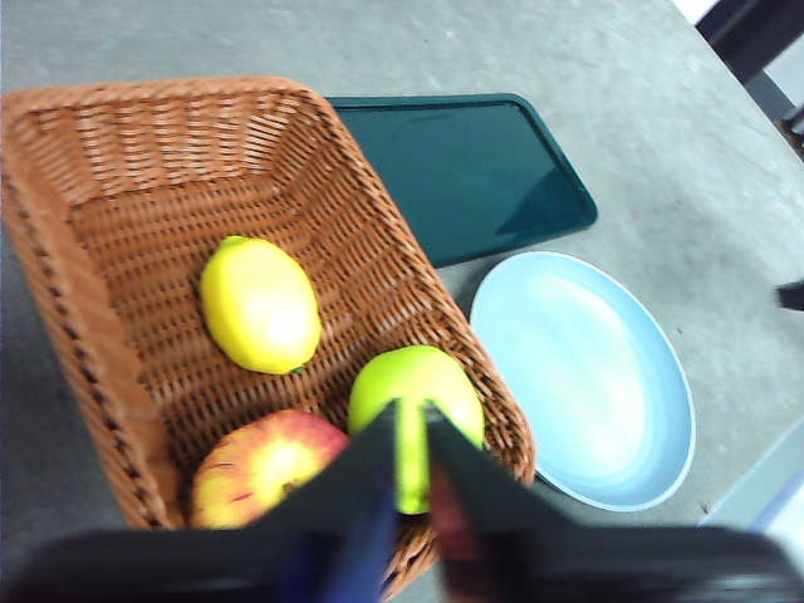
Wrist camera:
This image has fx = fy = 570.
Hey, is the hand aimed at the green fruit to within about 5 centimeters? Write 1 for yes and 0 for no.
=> 0
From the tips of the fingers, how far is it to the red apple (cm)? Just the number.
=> 12.0
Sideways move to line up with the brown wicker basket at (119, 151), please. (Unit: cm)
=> 16.5 left
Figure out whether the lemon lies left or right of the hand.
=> left
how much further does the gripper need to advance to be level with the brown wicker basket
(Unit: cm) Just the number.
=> 21.9
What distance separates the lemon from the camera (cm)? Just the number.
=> 28.0
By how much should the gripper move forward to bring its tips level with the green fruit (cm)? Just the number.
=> 13.5
